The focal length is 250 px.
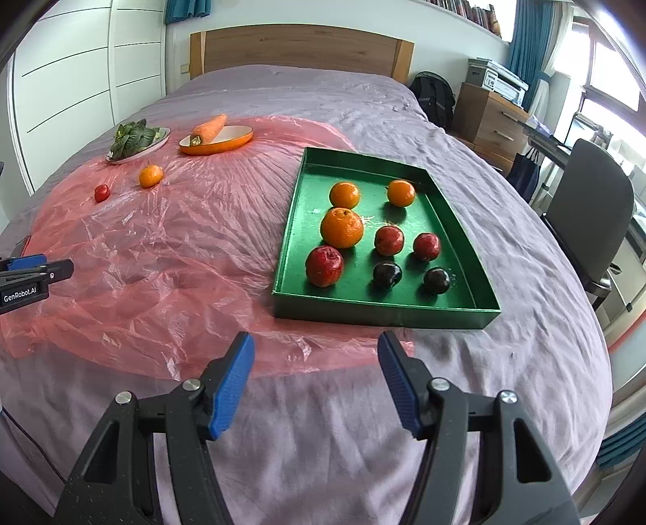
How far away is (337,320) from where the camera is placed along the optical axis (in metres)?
0.204

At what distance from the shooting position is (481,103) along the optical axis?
42.29 inches

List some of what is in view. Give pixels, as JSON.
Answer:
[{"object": "small red fruit", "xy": [102, 193]}, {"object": "office chair", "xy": [586, 226]}, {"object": "green tray", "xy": [291, 226]}]

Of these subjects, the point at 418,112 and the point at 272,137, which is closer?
the point at 272,137

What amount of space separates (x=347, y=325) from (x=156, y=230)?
24.3 centimetres

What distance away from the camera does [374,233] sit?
29.2 cm

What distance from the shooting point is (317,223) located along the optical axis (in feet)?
0.959

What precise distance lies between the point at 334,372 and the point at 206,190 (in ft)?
0.947

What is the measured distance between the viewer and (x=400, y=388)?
0.269ft

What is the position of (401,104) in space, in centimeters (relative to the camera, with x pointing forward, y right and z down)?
(100.9, 44.3, -85.0)

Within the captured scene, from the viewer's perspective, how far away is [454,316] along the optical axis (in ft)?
0.649

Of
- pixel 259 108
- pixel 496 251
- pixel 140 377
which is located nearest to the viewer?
pixel 140 377

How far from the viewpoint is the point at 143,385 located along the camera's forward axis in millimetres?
148

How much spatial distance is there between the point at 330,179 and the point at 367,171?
0.251 ft

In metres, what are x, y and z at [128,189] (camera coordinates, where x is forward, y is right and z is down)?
(0.333, -0.330, -0.146)

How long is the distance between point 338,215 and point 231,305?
137 millimetres

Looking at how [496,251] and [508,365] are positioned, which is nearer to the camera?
[508,365]

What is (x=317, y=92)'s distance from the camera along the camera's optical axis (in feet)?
3.075
